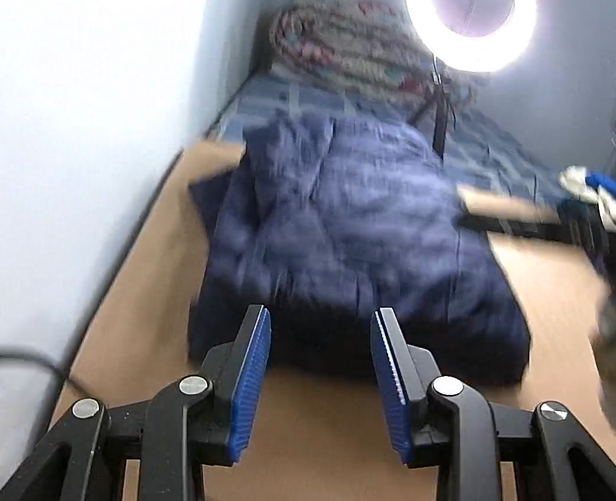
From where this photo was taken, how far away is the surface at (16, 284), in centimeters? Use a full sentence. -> The surface at (16, 284) lies at roughly 16.4 centimeters from the camera.
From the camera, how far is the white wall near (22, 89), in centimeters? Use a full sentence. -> The white wall near (22, 89) sits 13.4 centimeters from the camera.
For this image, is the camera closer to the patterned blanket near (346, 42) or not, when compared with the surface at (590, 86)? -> Yes.
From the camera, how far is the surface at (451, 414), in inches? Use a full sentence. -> The surface at (451, 414) is at a depth of 2.7 inches.
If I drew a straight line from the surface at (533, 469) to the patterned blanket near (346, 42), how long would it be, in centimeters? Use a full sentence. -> A straight line from the surface at (533, 469) to the patterned blanket near (346, 42) would be 110.4 centimeters long.
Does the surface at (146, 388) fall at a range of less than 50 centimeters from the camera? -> Yes.
